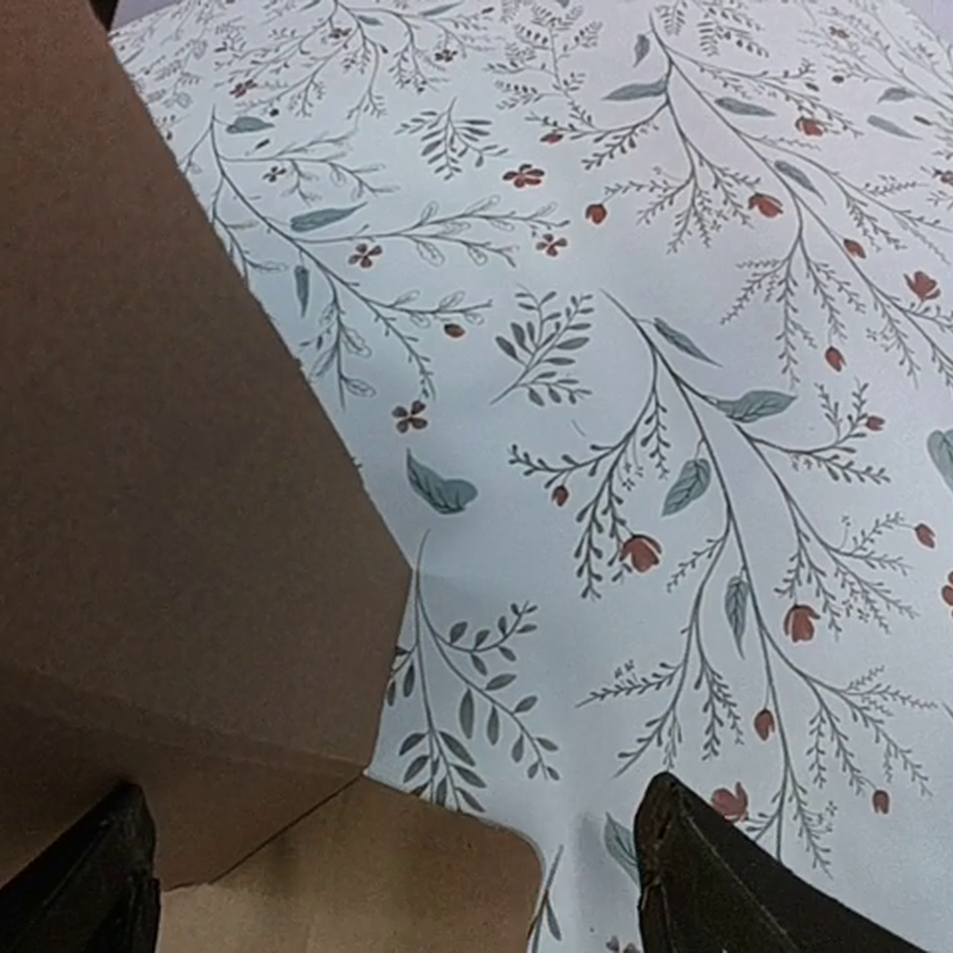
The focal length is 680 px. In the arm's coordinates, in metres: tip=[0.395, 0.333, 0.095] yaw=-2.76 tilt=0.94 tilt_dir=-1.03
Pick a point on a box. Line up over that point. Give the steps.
Box: pixel (72, 550)
Where the gripper would land: (461, 814)
Error right in the picture ≈ -0.024 m
Error up in the picture ≈ 0.028 m
Picture right, in the arm's axes = (cos(yaw), sin(yaw)) = (cos(-2.76), sin(-2.76)) = (-0.928, -0.372)
Picture up, in the arm's axes = (-sin(yaw), cos(yaw)) = (0.372, -0.928)
Move = error right × picture right + error up × picture up = -0.024 × (-0.928, -0.372) + 0.028 × (0.372, -0.928) = (0.033, -0.017) m
New position = tip + move = (0.395, 0.333) + (0.033, -0.017) = (0.428, 0.316) m
Length of the move = √(0.033² + (-0.017)²) = 0.037 m
Lined up before moving (within 0.02 m)? 0.037 ≥ 0.02, so no
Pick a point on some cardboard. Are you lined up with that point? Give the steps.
Cardboard: pixel (380, 874)
Where the gripper would land: (461, 814)
Error right in the picture ≈ -0.023 m
Error up in the picture ≈ -0.017 m
Picture right, in the arm's axes = (cos(yaw), sin(yaw)) = (cos(-2.76), sin(-2.76)) = (-0.928, -0.372)
Picture up, in the arm's axes = (-sin(yaw), cos(yaw)) = (0.372, -0.928)
Move = error right × picture right + error up × picture up = -0.023 × (-0.928, -0.372) + (-0.017) × (0.372, -0.928) = (0.015, 0.024) m
New position = tip + move = (0.395, 0.333) + (0.015, 0.024) = (0.410, 0.357) m
Length of the move = √(0.015² + 0.024²) = 0.028 m
Lined up (within 0.02 m)? 0.028 ≥ 0.02, so no
